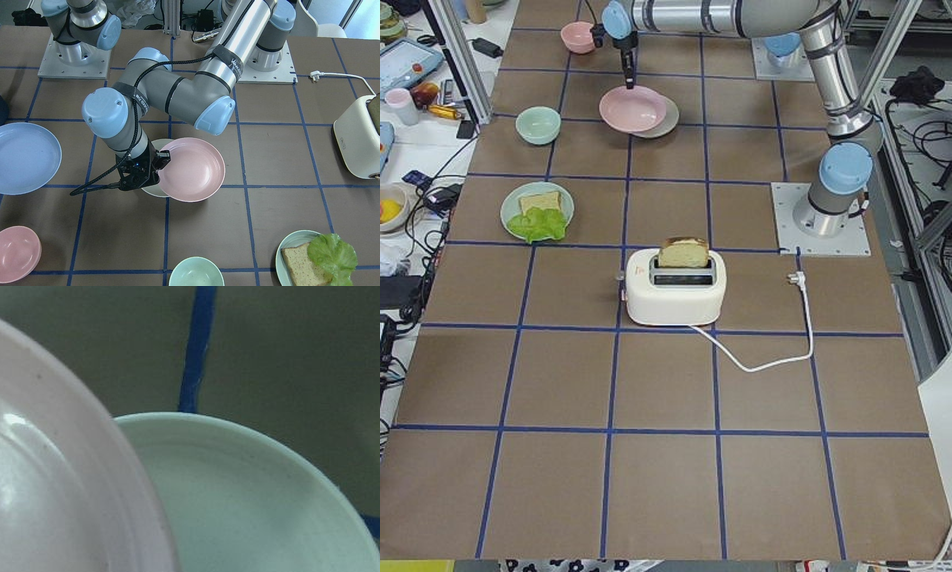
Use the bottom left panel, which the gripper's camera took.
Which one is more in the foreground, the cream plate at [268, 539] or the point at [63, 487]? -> The point at [63, 487] is closer.
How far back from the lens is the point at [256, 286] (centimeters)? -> Its depth is about 23.9 centimeters.
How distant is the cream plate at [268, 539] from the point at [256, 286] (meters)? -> Straight line: 0.118 meters.
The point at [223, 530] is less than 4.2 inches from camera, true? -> no
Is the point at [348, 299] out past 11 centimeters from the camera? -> yes
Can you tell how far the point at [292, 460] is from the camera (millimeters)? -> It's 223 millimeters away.
